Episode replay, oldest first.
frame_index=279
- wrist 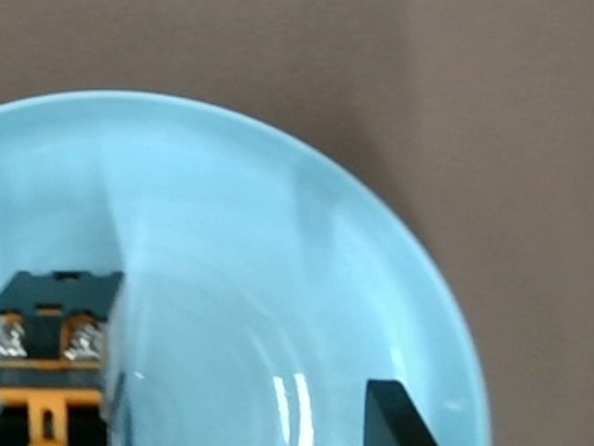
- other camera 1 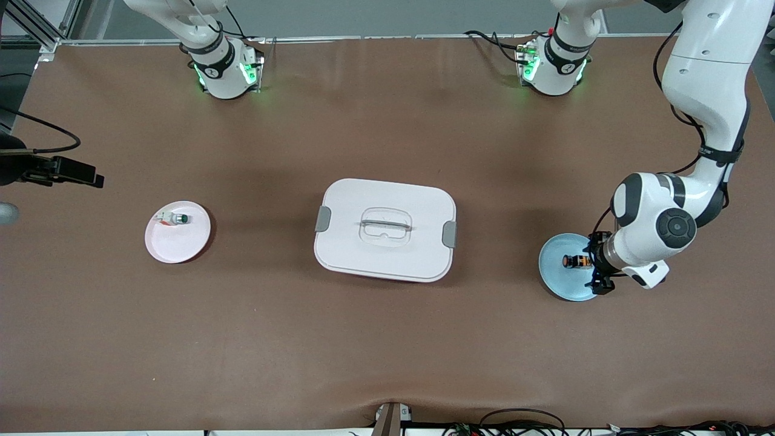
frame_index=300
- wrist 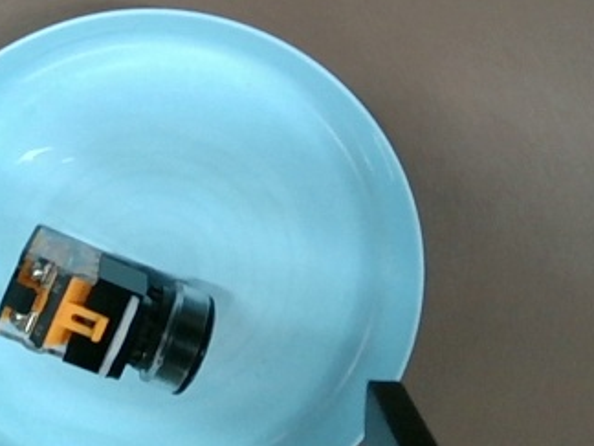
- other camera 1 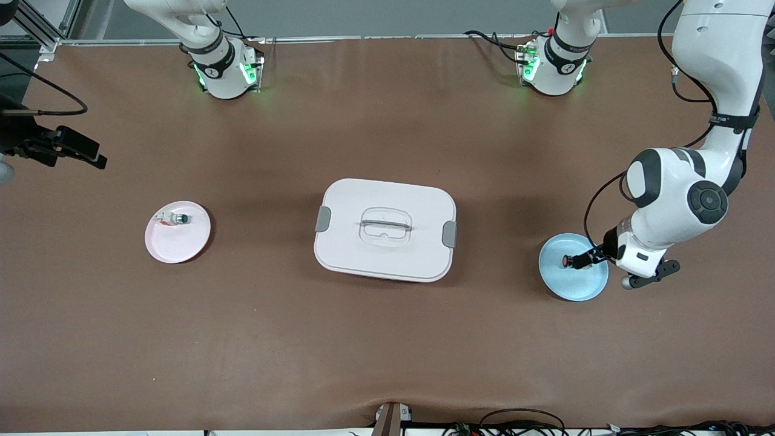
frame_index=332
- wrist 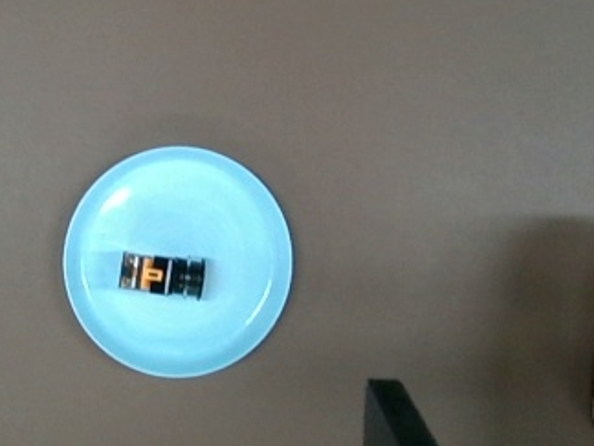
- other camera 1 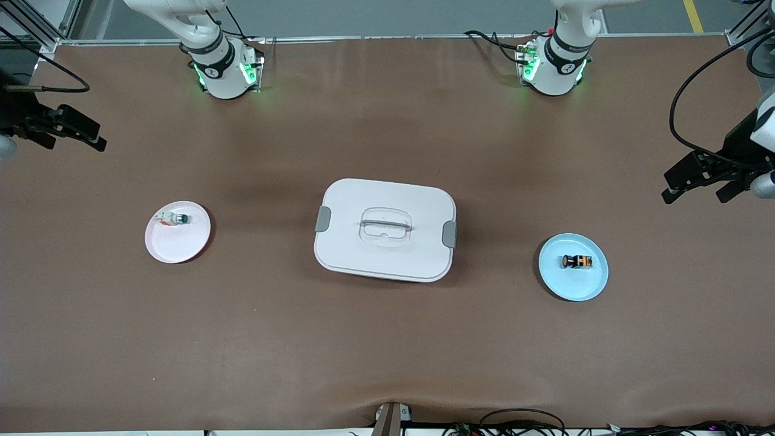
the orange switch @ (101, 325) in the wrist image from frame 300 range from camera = 0.22 m
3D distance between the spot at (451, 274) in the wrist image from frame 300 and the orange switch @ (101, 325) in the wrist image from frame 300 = 0.13 m
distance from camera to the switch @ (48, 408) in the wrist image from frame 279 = 0.16 m
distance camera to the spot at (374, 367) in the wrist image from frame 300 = 0.27 m
